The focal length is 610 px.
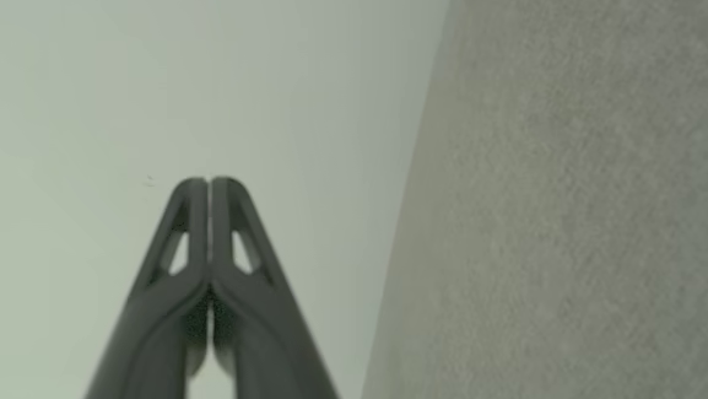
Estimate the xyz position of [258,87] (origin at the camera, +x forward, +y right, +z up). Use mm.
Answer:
(649, -103, 124)

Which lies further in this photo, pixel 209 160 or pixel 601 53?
pixel 209 160

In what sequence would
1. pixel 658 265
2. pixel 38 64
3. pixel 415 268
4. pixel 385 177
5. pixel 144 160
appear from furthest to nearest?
pixel 385 177 → pixel 144 160 → pixel 38 64 → pixel 415 268 → pixel 658 265

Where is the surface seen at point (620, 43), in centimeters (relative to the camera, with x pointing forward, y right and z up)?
(22.3, 8.7, 5.3)

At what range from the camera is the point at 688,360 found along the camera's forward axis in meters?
0.20

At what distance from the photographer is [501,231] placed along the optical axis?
31.0 centimetres

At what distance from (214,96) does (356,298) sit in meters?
0.38

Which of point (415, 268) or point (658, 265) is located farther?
point (415, 268)

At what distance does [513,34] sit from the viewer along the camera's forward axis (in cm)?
29.3

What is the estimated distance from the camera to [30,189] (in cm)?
67.6

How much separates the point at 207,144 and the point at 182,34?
0.14m

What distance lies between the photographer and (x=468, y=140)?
1.130 feet

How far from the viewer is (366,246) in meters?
0.82

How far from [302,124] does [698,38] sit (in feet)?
1.71

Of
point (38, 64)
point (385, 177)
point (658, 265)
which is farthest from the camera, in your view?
point (385, 177)

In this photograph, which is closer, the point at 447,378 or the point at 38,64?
the point at 447,378

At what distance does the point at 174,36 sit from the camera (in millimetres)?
593

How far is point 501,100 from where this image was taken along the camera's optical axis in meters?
0.31

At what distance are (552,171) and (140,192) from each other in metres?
0.56

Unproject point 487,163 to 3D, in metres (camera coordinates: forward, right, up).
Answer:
(0.321, 0.064, 0.019)

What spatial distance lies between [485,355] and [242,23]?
41.3 centimetres

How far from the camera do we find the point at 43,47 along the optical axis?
22.47 inches
